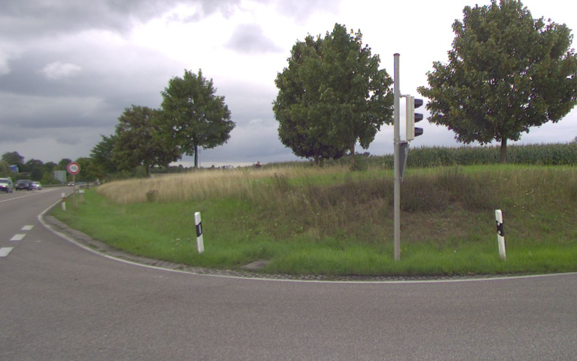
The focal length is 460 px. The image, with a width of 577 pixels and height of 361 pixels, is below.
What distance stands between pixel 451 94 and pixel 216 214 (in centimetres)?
1497

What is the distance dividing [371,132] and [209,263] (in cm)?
1165

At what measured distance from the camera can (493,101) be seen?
2206cm

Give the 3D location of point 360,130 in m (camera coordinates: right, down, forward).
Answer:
(3.05, -2.02, 19.14)

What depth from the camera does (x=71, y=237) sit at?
13.1 meters

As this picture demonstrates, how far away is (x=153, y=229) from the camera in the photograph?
15162 millimetres

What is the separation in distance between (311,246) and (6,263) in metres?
5.70

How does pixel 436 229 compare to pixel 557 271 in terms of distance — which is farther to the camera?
pixel 436 229

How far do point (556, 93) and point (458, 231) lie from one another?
15465mm

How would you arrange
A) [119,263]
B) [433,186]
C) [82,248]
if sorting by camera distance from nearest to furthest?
[119,263], [82,248], [433,186]

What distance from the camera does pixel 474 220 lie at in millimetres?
11710

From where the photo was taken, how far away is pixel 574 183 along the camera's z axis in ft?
43.8

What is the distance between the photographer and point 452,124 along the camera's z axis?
25151mm

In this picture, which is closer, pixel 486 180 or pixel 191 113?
pixel 486 180

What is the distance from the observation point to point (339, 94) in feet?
61.5

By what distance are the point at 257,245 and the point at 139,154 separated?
50.6m

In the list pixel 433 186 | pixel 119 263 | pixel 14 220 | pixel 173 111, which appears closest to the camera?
pixel 119 263

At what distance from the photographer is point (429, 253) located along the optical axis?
8.54 metres

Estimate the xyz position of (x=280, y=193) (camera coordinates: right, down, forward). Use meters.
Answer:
(-0.21, 0.37, 13.75)

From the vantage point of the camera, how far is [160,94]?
129 feet

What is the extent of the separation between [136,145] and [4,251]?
4963cm

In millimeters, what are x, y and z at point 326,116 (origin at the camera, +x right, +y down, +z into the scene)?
(1702, -2715, 20092)

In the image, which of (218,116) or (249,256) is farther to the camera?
(218,116)
